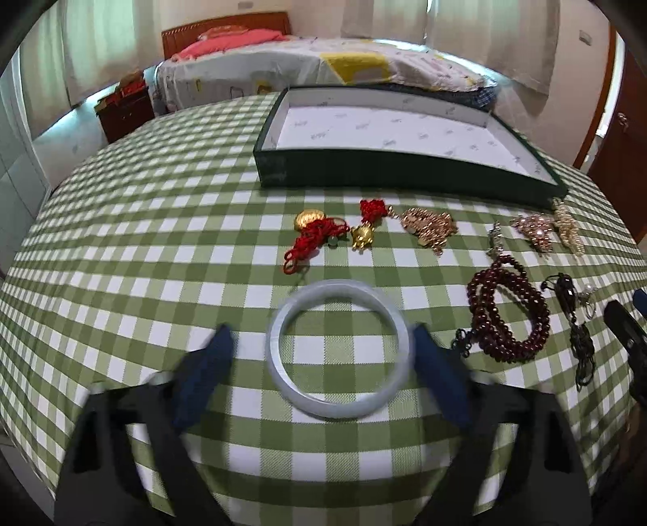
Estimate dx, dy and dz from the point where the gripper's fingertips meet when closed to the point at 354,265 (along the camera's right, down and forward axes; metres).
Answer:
(0.019, -0.032, 0.018)

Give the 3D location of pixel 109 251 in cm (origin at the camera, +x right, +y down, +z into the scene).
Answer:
(-18.1, -0.8, 15.4)

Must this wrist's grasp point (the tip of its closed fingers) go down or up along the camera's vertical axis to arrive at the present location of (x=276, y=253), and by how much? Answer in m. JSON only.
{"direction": "up", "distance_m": 0.040}

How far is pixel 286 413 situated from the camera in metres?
0.097

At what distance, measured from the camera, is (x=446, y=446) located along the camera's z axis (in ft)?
0.272

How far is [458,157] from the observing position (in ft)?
0.782

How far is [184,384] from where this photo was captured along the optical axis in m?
0.068

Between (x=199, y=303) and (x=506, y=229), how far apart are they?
239mm

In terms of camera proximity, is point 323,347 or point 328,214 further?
point 328,214

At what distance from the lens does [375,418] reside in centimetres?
9.5

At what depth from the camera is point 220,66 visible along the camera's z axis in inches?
26.07

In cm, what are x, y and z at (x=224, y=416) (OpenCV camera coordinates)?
(-4.6, 7.3, 9.4)

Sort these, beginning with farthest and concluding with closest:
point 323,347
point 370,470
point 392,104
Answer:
point 392,104
point 323,347
point 370,470

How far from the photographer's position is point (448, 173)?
17.7cm

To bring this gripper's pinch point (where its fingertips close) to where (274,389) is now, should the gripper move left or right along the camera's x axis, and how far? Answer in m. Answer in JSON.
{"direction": "left", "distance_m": 0.022}

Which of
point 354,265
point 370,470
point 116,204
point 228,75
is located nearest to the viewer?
point 370,470

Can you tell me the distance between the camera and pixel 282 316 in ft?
0.405

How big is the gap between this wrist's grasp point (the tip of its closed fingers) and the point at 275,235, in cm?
6.8

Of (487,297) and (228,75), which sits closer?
(487,297)

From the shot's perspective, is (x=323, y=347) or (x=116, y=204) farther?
(x=116, y=204)

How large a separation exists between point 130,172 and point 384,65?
633 millimetres

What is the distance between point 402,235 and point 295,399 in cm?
12.2

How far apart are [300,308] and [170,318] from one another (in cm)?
7.8

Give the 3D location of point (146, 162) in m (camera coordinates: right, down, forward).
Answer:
(-0.229, -0.129, 0.245)

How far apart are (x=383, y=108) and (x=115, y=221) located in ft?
1.226

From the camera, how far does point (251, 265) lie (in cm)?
14.7

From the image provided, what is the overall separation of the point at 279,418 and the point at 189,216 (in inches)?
6.28
